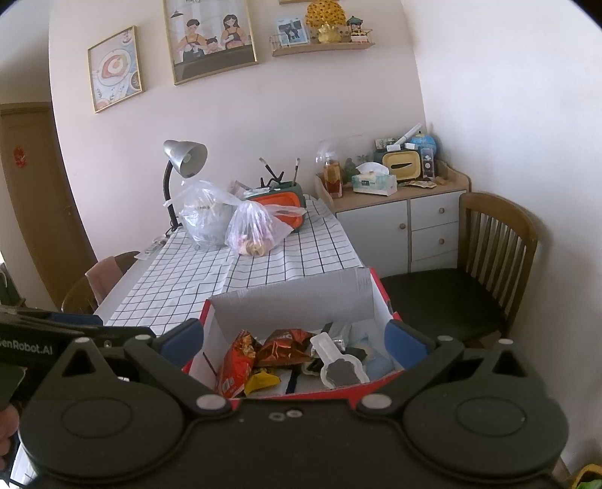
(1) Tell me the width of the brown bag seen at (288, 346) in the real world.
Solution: approximately 6.8 cm
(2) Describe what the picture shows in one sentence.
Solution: A black gripper is in front of an open box of packets and other items, with a table covered by a white checked cloth, a lamp, plastic bags, a wooden chair and a cabinet behind it.
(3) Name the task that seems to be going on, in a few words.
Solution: Handling items in an open box
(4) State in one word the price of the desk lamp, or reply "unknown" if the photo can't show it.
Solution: Unknown
